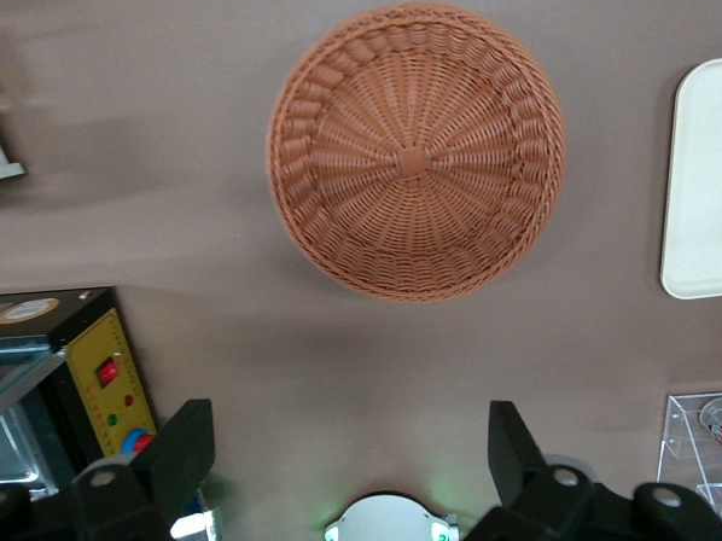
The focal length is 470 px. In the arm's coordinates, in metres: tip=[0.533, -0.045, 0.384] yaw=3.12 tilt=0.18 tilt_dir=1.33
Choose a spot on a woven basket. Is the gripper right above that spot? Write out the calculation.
Woven basket: at (417, 133)
Spot straight below the gripper: (389, 192)
Offset right in the picture ≈ 0.030 m
Offset up in the picture ≈ 0.063 m
Picture right, in the arm's axes = (cos(yaw), sin(yaw)) = (cos(3.12), sin(3.12)) = (-1.000, 0.022)
Picture up, in the arm's axes = (-sin(yaw), cos(yaw)) = (-0.022, -1.000)
Move = offset right × picture right + offset up × picture up = 0.030 × (-1.000, 0.022) + 0.063 × (-0.022, -1.000) = (-0.031, -0.062) m
New position = tip + move = (0.533, -0.045) + (-0.031, -0.062) = (0.502, -0.107) m
Distance to move = √((-0.031)² + (-0.062)²) = 0.069 m
Lined up (within 0.02 m)? 0.069 ≥ 0.02, so no
